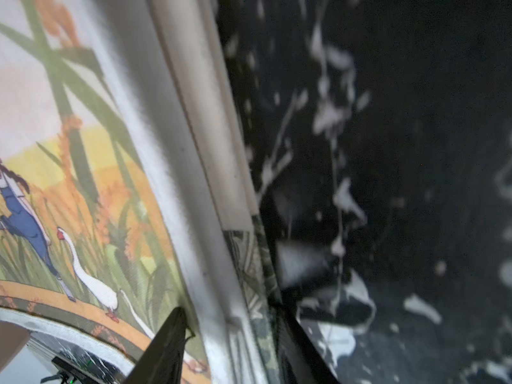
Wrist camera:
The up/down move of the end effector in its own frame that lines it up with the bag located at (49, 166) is 5 cm up.
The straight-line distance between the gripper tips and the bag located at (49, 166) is 11 cm.
